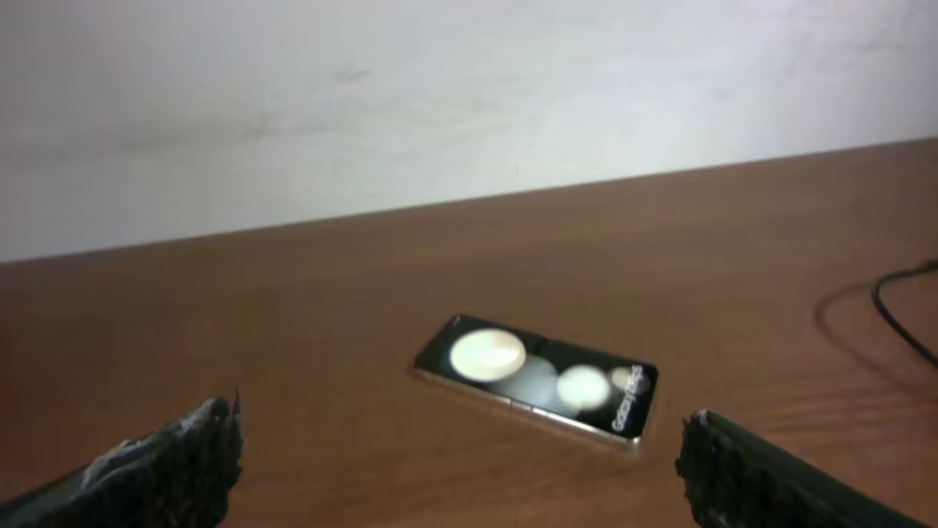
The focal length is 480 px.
Input: What's the end-to-end length of the phone at (531, 380)?
a) 365 millimetres b) 36 millimetres c) 169 millimetres d) 78 millimetres
Output: c
Input: What's the camera depth reading for the phone at (531, 380)?
a) 691 millimetres b) 159 millimetres c) 1439 millimetres d) 332 millimetres
Output: d
